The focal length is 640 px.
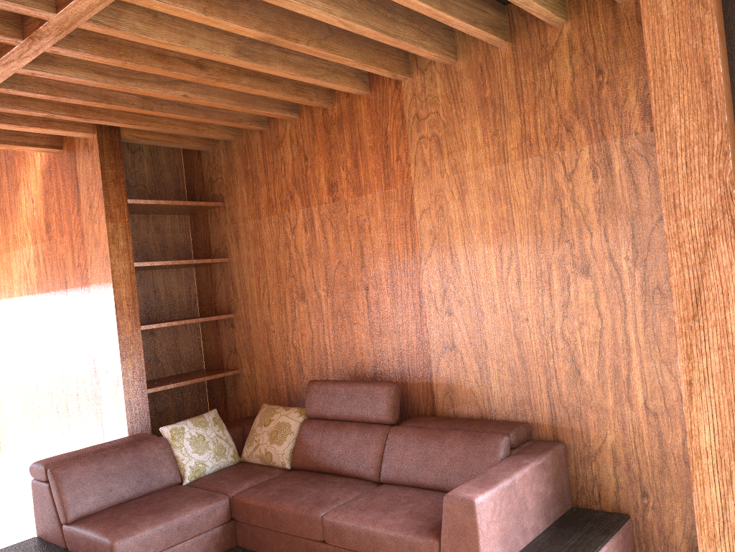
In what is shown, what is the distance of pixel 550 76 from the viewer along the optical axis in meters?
2.79

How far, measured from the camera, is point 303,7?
232 centimetres

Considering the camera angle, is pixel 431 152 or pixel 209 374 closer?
pixel 431 152

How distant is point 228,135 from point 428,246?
165 cm

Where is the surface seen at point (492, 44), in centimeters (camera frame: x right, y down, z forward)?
(52, -107, 290)

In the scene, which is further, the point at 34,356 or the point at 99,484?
the point at 34,356

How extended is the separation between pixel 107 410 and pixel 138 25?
7.68 feet

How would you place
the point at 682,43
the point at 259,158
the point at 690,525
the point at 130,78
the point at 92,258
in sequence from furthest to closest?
the point at 259,158 → the point at 92,258 → the point at 130,78 → the point at 690,525 → the point at 682,43

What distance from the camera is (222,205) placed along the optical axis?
4.31 meters

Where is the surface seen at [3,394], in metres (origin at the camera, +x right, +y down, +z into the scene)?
(-2.83, 0.86, 4.81)

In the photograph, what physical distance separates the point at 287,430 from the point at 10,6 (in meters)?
2.38

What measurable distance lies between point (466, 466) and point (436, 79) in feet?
6.09

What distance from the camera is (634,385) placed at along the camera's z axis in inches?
104

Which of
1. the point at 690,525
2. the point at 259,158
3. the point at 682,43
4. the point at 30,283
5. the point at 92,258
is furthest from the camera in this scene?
the point at 30,283

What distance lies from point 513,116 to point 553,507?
68.1 inches

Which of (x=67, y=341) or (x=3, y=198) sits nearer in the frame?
(x=67, y=341)

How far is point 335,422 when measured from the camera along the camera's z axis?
3.40 metres

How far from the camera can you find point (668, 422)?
101 inches

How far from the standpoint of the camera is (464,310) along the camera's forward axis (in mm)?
3153

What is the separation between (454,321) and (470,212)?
55 cm

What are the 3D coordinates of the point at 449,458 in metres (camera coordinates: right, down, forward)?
(0.32, 0.80, 2.85)

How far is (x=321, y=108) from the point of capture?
368 cm

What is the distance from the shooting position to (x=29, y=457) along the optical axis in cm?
458
